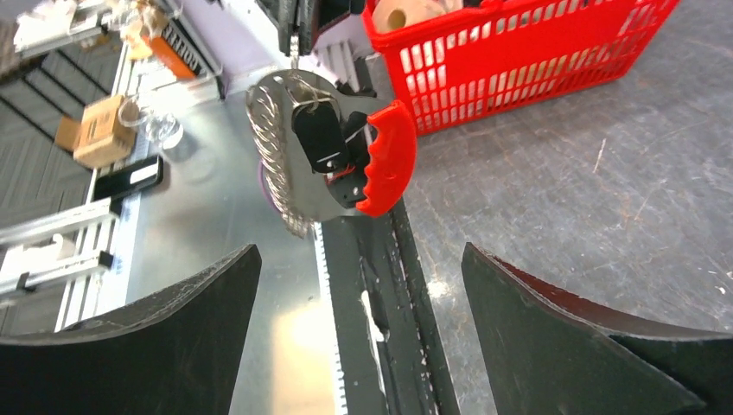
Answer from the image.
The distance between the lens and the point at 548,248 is 0.524m.
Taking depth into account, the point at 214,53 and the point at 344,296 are 0.598m apart.
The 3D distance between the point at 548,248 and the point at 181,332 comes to 0.533m.
